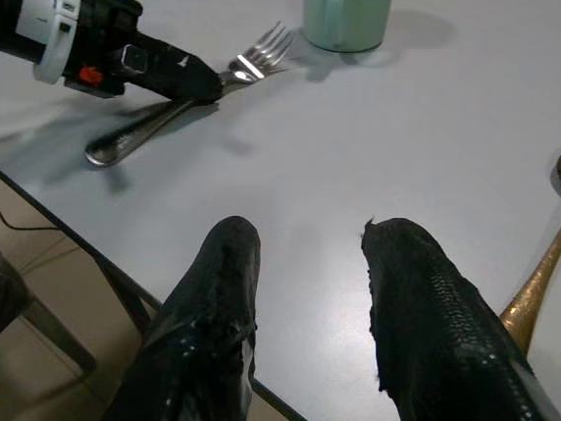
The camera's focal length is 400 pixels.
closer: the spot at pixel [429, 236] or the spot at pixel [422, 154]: the spot at pixel [429, 236]
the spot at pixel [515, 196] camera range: 9.2 inches
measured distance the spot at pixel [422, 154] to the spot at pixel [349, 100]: 2.9 inches
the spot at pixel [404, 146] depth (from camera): 10.5 inches
